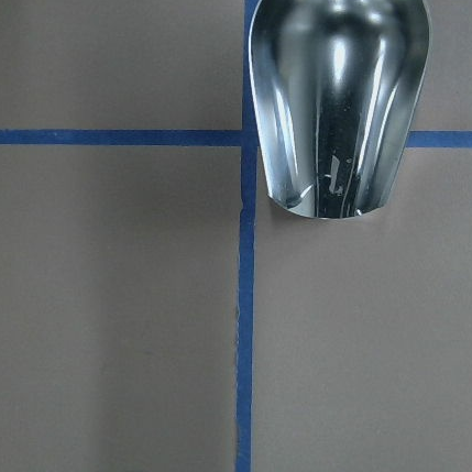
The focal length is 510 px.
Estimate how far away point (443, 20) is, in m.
0.309
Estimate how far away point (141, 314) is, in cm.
33.1
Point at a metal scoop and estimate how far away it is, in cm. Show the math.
Position in the image: (336, 87)
Opposite edges: (251, 81), (421, 81)
Size in the image = 421 − 251 = 170 px
True size ≈ 9.3 cm
Depth = focal length × true size / size in the image = 510 × 9.3 / 170 = 27.9 cm
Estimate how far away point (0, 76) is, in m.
0.335
